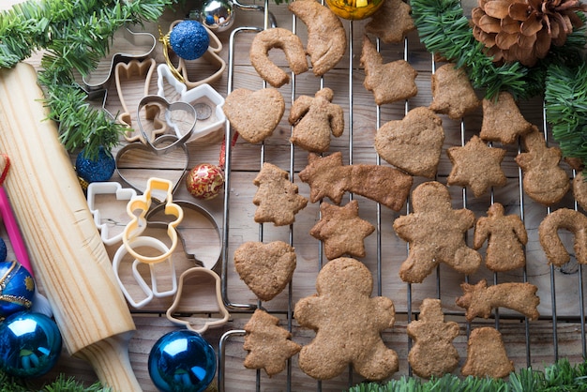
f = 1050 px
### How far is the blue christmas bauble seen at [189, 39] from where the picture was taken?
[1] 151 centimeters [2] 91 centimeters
[2] 91 centimeters

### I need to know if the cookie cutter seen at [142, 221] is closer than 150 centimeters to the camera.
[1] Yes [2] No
[1] Yes

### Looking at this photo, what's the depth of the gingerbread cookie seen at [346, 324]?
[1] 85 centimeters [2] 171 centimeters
[1] 85 centimeters

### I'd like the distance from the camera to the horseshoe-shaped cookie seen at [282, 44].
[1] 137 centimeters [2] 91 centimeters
[2] 91 centimeters

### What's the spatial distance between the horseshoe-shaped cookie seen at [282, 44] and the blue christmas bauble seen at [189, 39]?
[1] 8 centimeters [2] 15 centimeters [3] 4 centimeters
[1] 8 centimeters

